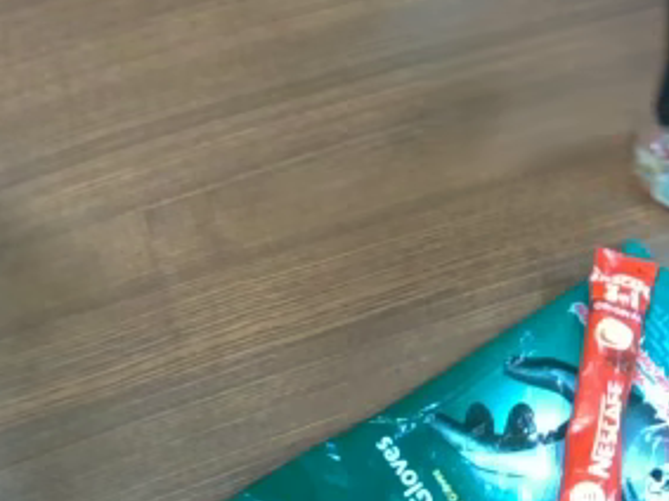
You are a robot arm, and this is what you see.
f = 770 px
Question: Let me know the depth of the point at (391, 135). In centimeters, please. Just the number.
Answer: 46.9

Question: Estimate depth: the point at (351, 124). In centimeters, please. Just the number.
Answer: 47.3

Question: camera to the point at (1, 495) longer than camera to the point at (507, 157)? Return a boolean.
Answer: false

Question: What's the length of the vector from the point at (592, 426) to the point at (507, 157)? In centimeters, please. Just the number.
Answer: 17.3

Question: How far away does the point at (466, 478) sit from the point where this was shot? In centimeters, please. Just the number.
Answer: 35.3

Question: Looking at this photo, what's the depth of the point at (592, 426)? In centimeters, please. Just the number.
Answer: 36.4

